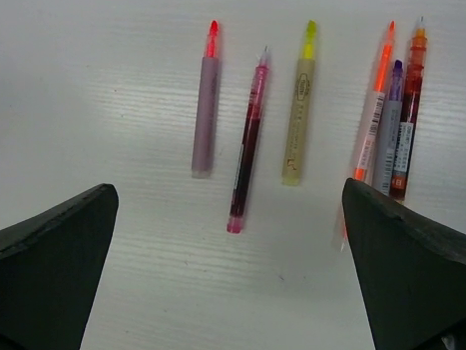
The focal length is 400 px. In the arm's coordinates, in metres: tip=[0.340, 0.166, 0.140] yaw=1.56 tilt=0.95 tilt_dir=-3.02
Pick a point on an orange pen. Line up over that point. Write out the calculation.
Orange pen: at (367, 132)
Spot straight below the gripper: (268, 179)
Gap right in the image ≈ 0.064 m
Gap up in the image ≈ 0.030 m
Image right, in the arm's axes = (cos(yaw), sin(yaw)) = (cos(1.56), sin(1.56)) = (0.011, 1.000)
Image up, in the arm's axes = (-sin(yaw), cos(yaw)) = (-1.000, 0.011)
Move = gap right × image right + gap up × image up = 0.064 × (0.011, 1.000) + 0.030 × (-1.000, 0.011) = (-0.029, 0.064) m
New position = tip + move = (0.340, 0.166) + (-0.029, 0.064) = (0.311, 0.230) m
Distance to move = √((-0.029)² + 0.064²) = 0.070 m
Lined up to begin with (within 0.02 m)? 0.070 ≥ 0.02, so no
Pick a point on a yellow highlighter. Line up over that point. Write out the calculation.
Yellow highlighter: at (294, 152)
Spot straight below the gripper: (268, 179)
Gap right in the image ≈ 0.018 m
Gap up in the image ≈ 0.017 m
Image right, in the arm's axes = (cos(yaw), sin(yaw)) = (cos(1.56), sin(1.56)) = (0.011, 1.000)
Image up, in the arm's axes = (-sin(yaw), cos(yaw)) = (-1.000, 0.011)
Move = gap right × image right + gap up × image up = 0.018 × (0.011, 1.000) + 0.017 × (-1.000, 0.011) = (-0.017, 0.018) m
New position = tip + move = (0.340, 0.166) + (-0.017, 0.018) = (0.323, 0.184) m
Distance to move = √((-0.017)² + 0.018²) = 0.025 m
Lined up to begin with (within 0.02 m)? 0.025 ≥ 0.02, so no
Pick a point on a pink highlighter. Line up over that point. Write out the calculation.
Pink highlighter: at (211, 66)
Spot straight below the gripper: (268, 179)
Gap right in the image ≈ -0.036 m
Gap up in the image ≈ 0.076 m
Image right, in the arm's axes = (cos(yaw), sin(yaw)) = (cos(1.56), sin(1.56)) = (0.011, 1.000)
Image up, in the arm's axes = (-sin(yaw), cos(yaw)) = (-1.000, 0.011)
Move = gap right × image right + gap up × image up = -0.036 × (0.011, 1.000) + 0.076 × (-1.000, 0.011) = (-0.076, -0.035) m
New position = tip + move = (0.340, 0.166) + (-0.076, -0.035) = (0.264, 0.131) m
Distance to move = √((-0.076)² + (-0.035)²) = 0.084 m
Lined up to begin with (within 0.02 m)? 0.084 ≥ 0.02, so no
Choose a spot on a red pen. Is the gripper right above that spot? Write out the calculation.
Red pen: at (256, 96)
Spot straight below the gripper: (268, 179)
Gap right in the image ≈ -0.006 m
Gap up in the image ≈ 0.054 m
Image right, in the arm's axes = (cos(yaw), sin(yaw)) = (cos(1.56), sin(1.56)) = (0.011, 1.000)
Image up, in the arm's axes = (-sin(yaw), cos(yaw)) = (-1.000, 0.011)
Move = gap right × image right + gap up × image up = -0.006 × (0.011, 1.000) + 0.054 × (-1.000, 0.011) = (-0.054, -0.005) m
New position = tip + move = (0.340, 0.166) + (-0.054, -0.005) = (0.286, 0.161) m
Distance to move = √((-0.054)² + (-0.005)²) = 0.054 m
Lined up (within 0.02 m)? 0.054 ≥ 0.02, so no
